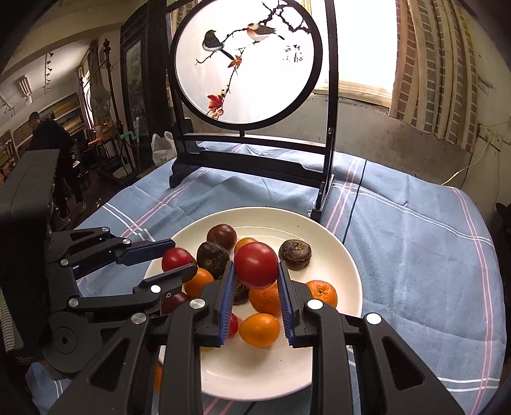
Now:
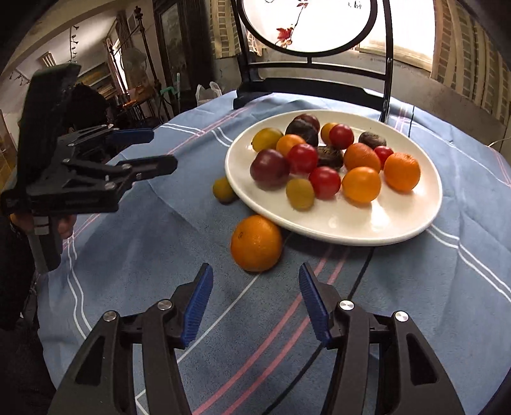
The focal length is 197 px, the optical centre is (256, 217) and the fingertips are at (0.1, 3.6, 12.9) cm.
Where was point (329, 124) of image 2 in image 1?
[245, 239]
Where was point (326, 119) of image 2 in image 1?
[248, 221]
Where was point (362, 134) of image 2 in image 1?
[283, 244]
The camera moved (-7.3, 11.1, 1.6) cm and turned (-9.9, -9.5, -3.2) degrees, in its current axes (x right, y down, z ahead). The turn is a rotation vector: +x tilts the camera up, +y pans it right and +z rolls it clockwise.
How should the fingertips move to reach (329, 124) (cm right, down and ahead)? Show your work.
Same point in image 1: (245, 239)
Lens distortion: too large to triangulate
Estimated depth ≈ 22.6 cm
Right of the camera ≈ 9.5 cm
Down from the camera ≈ -12.2 cm
Offset = (right, down, depth) - fingertips = (9.5, -12.2, 22.6) - (0.1, 3.6, 12.9) = (9.4, -15.8, 9.7) cm
Would the fingertips close on that exact spot? no
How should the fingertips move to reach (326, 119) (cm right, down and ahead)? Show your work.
Same point in image 1: (248, 221)
Lens distortion: too large to triangulate
Estimated depth ≈ 27.7 cm
Right of the camera ≈ 11.2 cm
Down from the camera ≈ -15.8 cm
Offset = (right, down, depth) - fingertips = (11.2, -15.8, 27.7) - (0.1, 3.6, 12.9) = (11.1, -19.4, 14.8) cm
Would the fingertips close on that exact spot? no
